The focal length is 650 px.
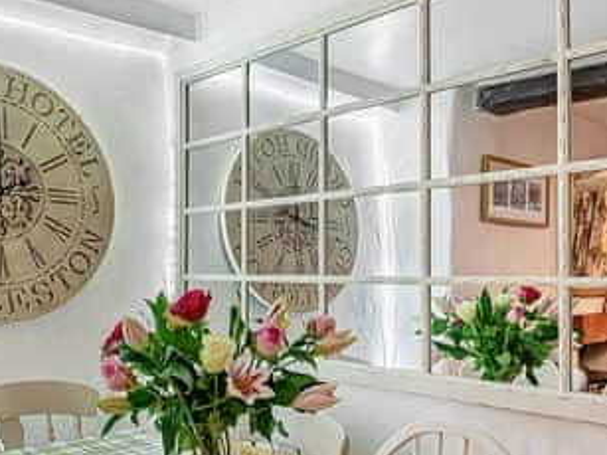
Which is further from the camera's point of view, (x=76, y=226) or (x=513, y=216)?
(x=76, y=226)

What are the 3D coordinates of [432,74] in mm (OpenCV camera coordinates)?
(328, -395, 1784)

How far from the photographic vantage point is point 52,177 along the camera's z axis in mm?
2199

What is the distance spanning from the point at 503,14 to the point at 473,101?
21 cm

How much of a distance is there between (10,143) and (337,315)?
121 cm

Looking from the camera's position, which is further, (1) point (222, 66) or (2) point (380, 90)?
(1) point (222, 66)

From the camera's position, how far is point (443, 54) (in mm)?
1763

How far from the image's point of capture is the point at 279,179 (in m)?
2.23

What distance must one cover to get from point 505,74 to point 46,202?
4.87 feet

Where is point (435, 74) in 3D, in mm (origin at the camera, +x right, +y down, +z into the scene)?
(337, -393, 1777)

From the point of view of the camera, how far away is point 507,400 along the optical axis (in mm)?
1516

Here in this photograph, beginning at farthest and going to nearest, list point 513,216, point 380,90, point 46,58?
point 46,58 → point 380,90 → point 513,216

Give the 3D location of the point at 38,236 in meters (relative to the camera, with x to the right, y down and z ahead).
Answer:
(-0.90, 0.03, 2.14)

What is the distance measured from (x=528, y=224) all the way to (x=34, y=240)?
154 centimetres

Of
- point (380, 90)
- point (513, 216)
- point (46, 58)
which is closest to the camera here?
point (513, 216)

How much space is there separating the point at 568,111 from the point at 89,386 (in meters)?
1.71

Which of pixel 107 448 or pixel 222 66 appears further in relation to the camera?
pixel 222 66

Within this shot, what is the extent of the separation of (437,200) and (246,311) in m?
0.88

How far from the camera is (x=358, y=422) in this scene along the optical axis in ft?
6.17

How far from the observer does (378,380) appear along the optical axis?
70.9 inches

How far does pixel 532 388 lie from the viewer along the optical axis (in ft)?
4.90

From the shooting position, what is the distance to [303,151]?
2147 mm

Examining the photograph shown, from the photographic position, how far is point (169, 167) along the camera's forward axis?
2.59 meters
